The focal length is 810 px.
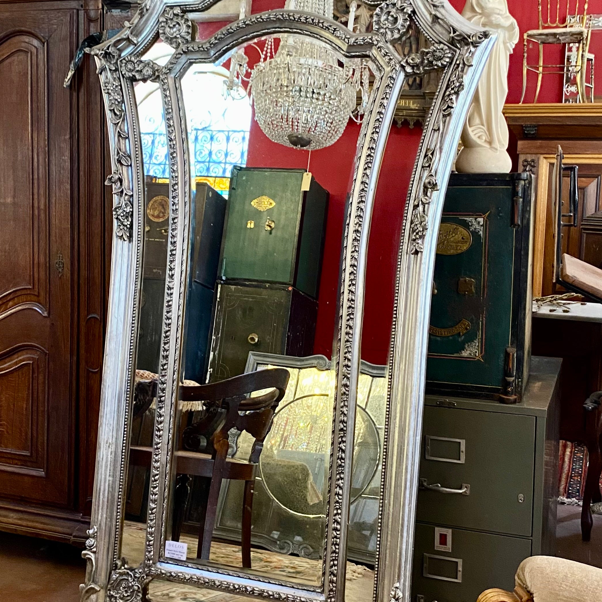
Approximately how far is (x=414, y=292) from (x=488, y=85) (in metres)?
0.79

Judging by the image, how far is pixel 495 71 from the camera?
2.57 metres

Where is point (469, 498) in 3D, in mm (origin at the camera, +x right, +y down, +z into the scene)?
(495, 582, 2419)

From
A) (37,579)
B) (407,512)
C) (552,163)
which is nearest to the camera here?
(407,512)

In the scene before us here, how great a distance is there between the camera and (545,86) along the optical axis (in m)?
7.12

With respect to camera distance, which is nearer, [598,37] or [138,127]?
[138,127]

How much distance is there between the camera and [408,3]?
7.27 feet

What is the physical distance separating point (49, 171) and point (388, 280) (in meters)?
1.29

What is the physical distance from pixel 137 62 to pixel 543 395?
63.4 inches

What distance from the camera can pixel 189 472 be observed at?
7.98 feet

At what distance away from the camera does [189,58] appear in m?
2.42

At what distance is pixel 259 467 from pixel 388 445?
40cm

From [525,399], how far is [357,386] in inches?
21.6

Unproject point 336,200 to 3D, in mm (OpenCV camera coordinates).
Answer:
(102, -288, 2340)

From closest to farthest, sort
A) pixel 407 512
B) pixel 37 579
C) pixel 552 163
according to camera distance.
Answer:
pixel 407 512 → pixel 37 579 → pixel 552 163

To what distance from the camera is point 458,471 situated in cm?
243

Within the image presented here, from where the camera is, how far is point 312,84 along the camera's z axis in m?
2.37

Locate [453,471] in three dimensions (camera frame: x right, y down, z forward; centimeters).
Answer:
(45, 51, 243)

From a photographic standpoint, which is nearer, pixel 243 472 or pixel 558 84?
pixel 243 472

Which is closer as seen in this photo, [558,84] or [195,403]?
[195,403]

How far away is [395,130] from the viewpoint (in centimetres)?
229

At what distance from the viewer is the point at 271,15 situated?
2335 mm

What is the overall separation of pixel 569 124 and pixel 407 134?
15.1 ft
